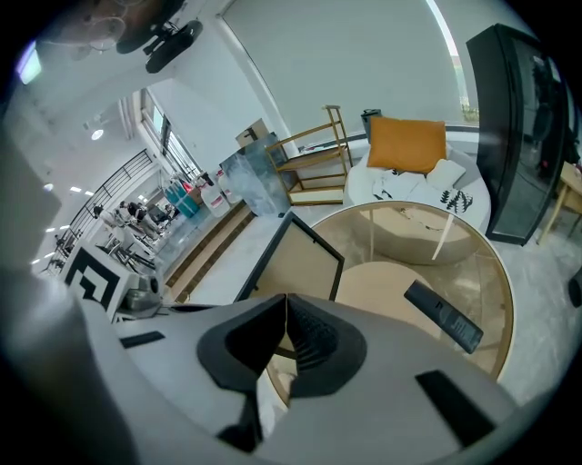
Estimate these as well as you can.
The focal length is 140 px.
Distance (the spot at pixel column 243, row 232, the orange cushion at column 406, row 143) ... 69.3 inches
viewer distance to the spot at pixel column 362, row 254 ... 22.7 inches
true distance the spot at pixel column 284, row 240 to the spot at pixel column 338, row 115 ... 46.6 inches
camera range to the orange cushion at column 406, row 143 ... 25.5 inches
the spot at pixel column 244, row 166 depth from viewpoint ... 46.0 inches
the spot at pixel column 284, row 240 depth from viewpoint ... 8.3 inches
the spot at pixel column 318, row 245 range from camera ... 9.9 inches
